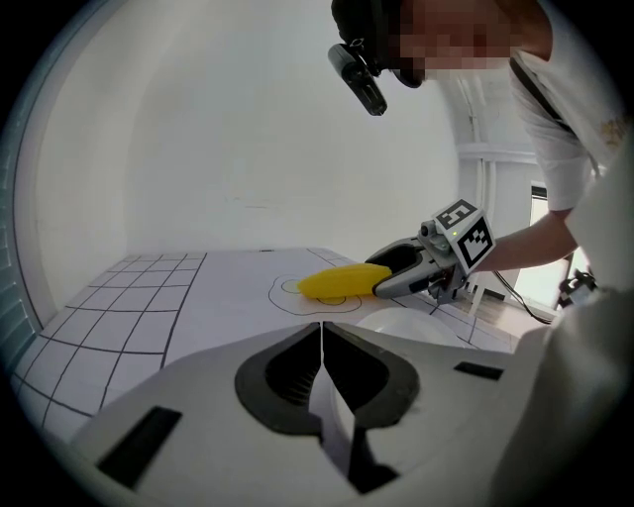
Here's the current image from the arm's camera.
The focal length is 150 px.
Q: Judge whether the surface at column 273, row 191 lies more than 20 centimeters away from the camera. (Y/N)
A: Y
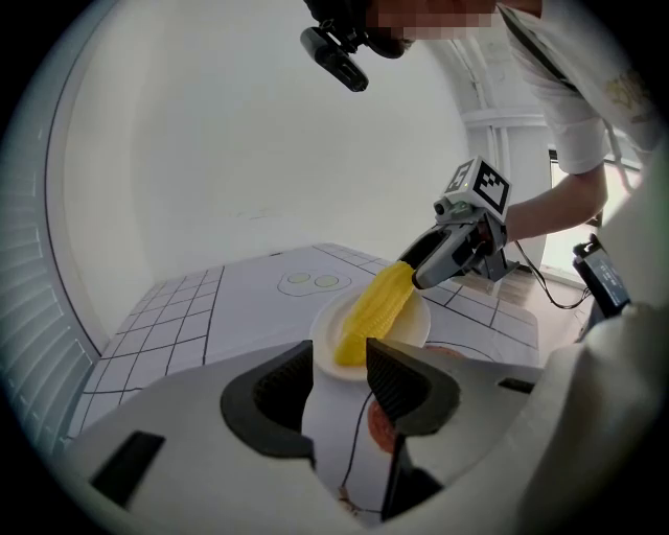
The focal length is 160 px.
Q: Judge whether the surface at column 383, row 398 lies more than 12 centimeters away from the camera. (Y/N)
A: N
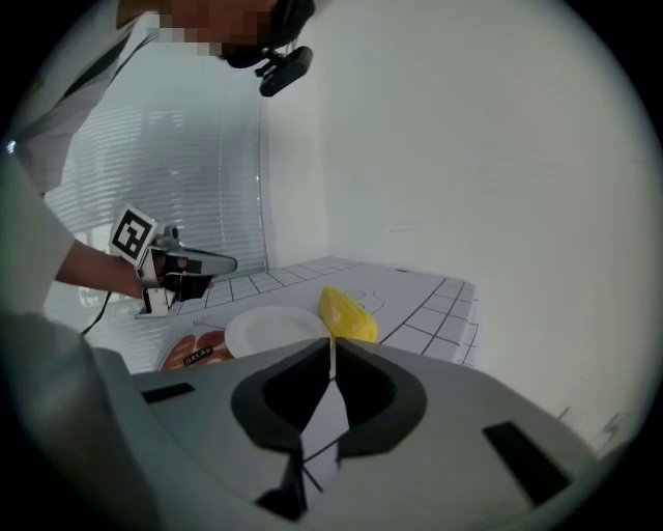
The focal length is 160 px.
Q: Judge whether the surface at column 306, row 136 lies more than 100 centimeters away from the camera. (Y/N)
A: N
